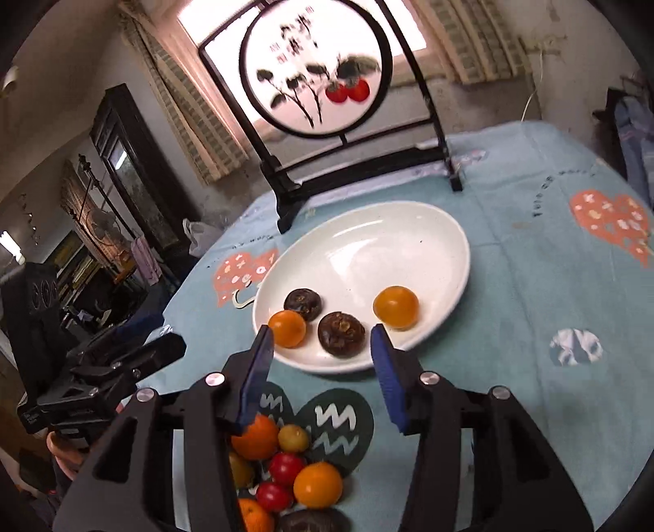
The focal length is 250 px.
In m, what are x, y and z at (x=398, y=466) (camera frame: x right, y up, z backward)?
(0.053, -0.143, -0.132)

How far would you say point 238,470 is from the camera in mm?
151

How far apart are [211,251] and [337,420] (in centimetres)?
53.5

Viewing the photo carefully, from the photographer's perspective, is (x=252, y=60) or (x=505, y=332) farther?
(x=252, y=60)

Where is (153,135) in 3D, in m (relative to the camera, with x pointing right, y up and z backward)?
(-1.128, 0.874, -1.214)

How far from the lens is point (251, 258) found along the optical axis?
18.28 inches

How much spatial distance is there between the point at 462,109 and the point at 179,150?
1.558 m

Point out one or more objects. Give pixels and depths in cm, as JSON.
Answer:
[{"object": "white plate", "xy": [408, 228], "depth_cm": 31.3}, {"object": "round painted screen", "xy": [314, 65], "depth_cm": 32.3}]

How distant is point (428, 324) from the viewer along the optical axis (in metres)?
0.188

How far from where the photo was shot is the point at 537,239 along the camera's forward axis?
192 mm

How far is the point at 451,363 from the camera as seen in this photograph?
17.4 centimetres

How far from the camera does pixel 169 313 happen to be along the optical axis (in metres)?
0.468

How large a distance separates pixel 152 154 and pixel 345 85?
1506mm

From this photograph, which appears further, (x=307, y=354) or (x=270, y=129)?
(x=270, y=129)

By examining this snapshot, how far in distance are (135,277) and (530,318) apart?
3690mm

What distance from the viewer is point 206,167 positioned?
1.033 meters

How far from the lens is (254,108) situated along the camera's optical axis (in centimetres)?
43.6

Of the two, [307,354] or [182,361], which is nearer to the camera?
[307,354]
